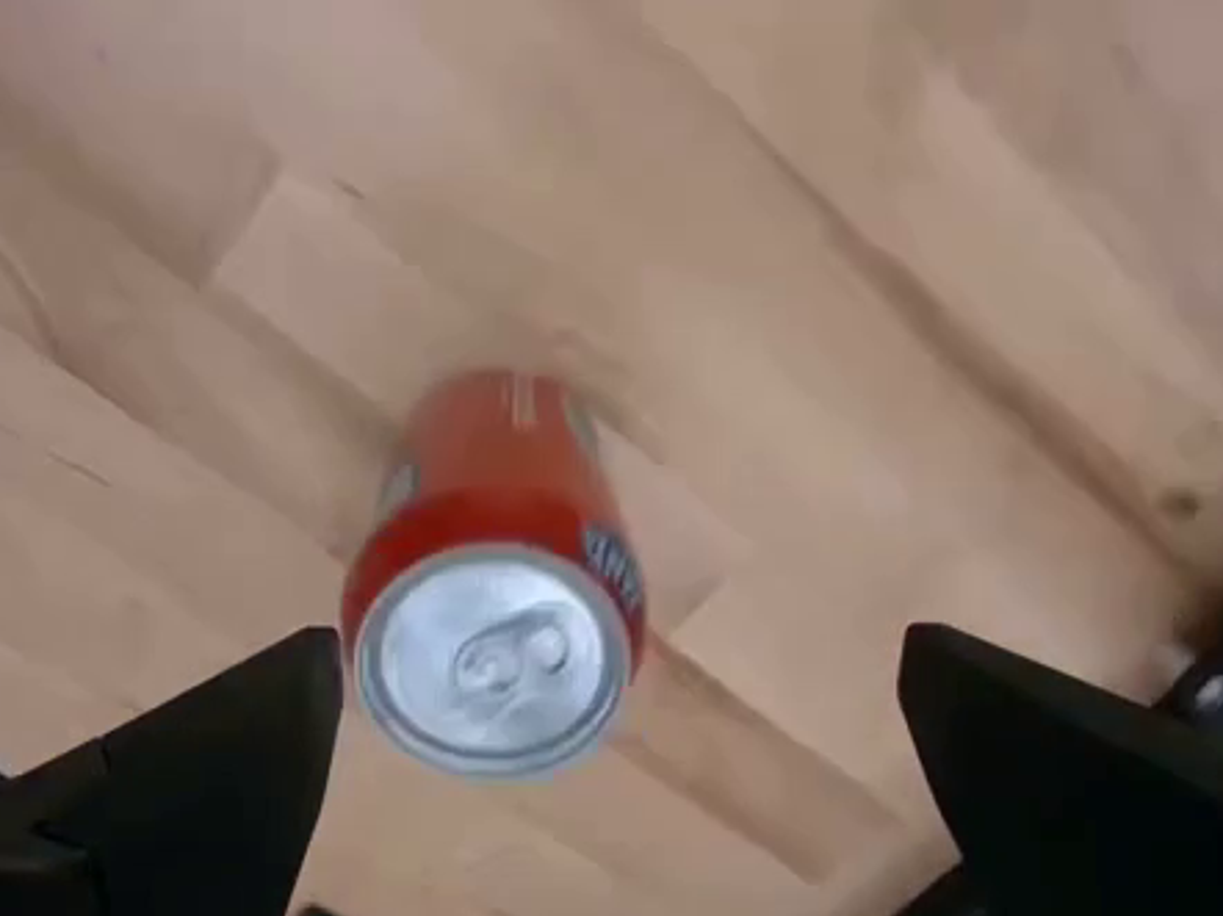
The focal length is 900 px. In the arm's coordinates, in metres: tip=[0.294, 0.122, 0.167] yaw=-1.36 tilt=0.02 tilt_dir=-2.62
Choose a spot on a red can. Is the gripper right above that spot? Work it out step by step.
Red can: pixel (493, 590)
Where the gripper would land: (579, 352)
Gap right in the picture ≈ -0.020 m
Gap up in the picture ≈ -0.017 m
Picture right, in the arm's axes = (cos(yaw), sin(yaw)) = (cos(-1.36), sin(-1.36)) = (0.209, -0.978)
Picture up, in the arm's axes = (-sin(yaw), cos(yaw)) = (0.978, 0.209)
Move = gap right * picture right + gap up * picture up = -0.020 * (0.209, -0.978) + (-0.017) * (0.978, 0.209) = (-0.021, 0.016) m
Target = tip + move = (0.294, 0.122) + (-0.021, 0.016) = (0.273, 0.138) m
Length of the move = sqrt((-0.021)^2 + 0.016^2) = 0.026 m
Lined up (within 0.02 m)? 0.026 >= 0.02, so no
